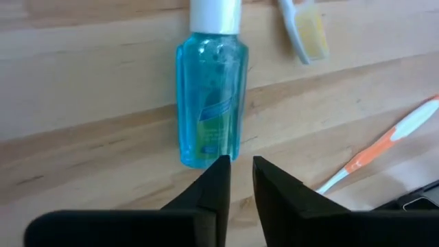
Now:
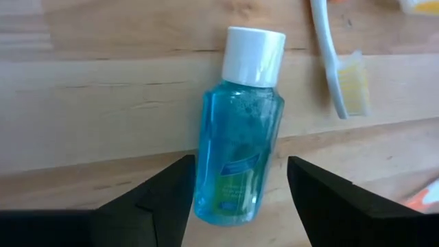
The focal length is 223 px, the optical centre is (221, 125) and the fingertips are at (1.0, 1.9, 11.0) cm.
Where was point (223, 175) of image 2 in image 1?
[202, 120]
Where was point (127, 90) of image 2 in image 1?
[105, 52]
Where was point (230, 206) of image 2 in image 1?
[212, 149]
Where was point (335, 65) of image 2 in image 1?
[291, 12]
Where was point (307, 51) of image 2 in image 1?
[266, 3]
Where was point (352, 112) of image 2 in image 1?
[313, 57]
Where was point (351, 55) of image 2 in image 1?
[305, 3]
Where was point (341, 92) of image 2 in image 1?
[300, 38]
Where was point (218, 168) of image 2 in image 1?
[196, 115]
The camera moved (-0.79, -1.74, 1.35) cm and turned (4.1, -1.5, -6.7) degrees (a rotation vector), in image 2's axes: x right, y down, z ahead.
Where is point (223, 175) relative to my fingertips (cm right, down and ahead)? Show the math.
Same point in image 1: (202, 120)
Lens distortion: small
Corrected for the turn = (202, 120) rotated by (-4.1, 1.5, 6.7) degrees = (208, 134)
Disparity in y = 134 - 175 = -41 px
Pixels from centre = 134 - 125 = 9 px
Depth = (focal length · move down - pixels from centre · move ahead) / disparity = (223 · (-1.74) - 9 · 1.35) / (-41) = (-388.02 - 12.15) / (-41) = -400.17 / (-41) = 9.8 cm
Right of the camera = (x - centre x) · depth / focal length = (223 - 221) · 9.8 / 223 = 0.1 cm
Down from the camera = (y - centre y) · depth / focal length = (175 - 125) · 9.8 / 223 = 2.2 cm
From the fingertips = (right, down, depth) - fingertips = (0.1, 2.2, 9.8) - (1.0, 1.9, 11.0) = (-0.9, 0.3, -1.2) cm
Is that point where the fingertips would close? yes
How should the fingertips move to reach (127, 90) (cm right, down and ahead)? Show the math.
Same point in image 1: (105, 52)
Lens distortion: small
Corrected for the turn = (105, 52) rotated by (-4.1, 1.5, 6.7) degrees = (123, 58)
Disparity in y = 58 - 90 = -32 px
Pixels from centre = 58 - 125 = -67 px
Depth = (focal length · move down - pixels from centre · move ahead) / disparity = (223 · (-1.74) - (-67) · 1.35) / (-32) = (-388.02 - (-90.45)) / (-32) = -297.57 / (-32) = 9.3 cm
Right of the camera = (x - centre x) · depth / focal length = (127 - 221) · 9.3 / 223 = -3.9 cm
Down from the camera = (y - centre y) · depth / focal length = (90 - 125) · 9.3 / 223 = -1.5 cm
From the fingertips = (right, down, depth) - fingertips = (-3.9, -1.5, 9.3) - (1.0, 1.9, 11.0) = (-4.9, -3.4, -1.7) cm
Is that point where the fingertips would close? no
